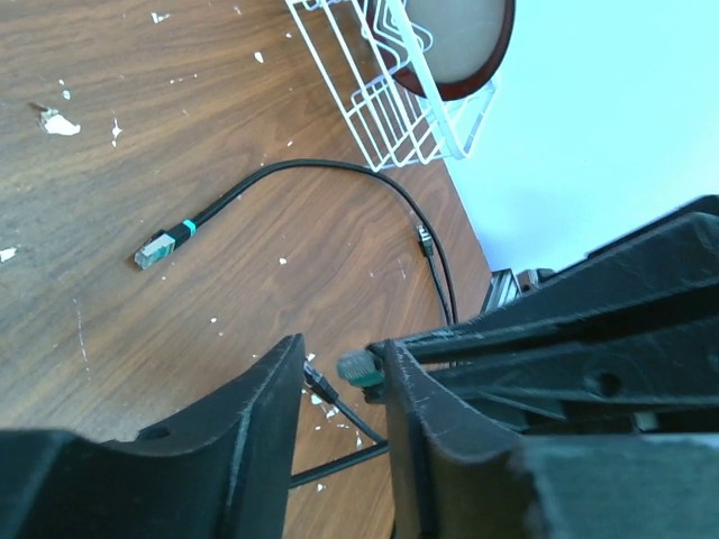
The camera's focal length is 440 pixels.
Of the two, the surface at 128,107 and the surface at 258,411, the one nearest the camera is the surface at 258,411.
Measured from the camera, the surface at 588,218 sits behind the surface at 55,392 by 18.2 in.
In the real scene, the surface at 55,392 and the surface at 588,218 are separated by 27.6 in, point to point.
In terms of distance to the camera, between the surface at 163,185 and the surface at 105,404 the larger belongs to the surface at 163,185.
The photo places the surface at 154,372 at a depth of 10.4 in.
The segment joining the surface at 128,107 and the surface at 258,411 has a length of 10.6 in.
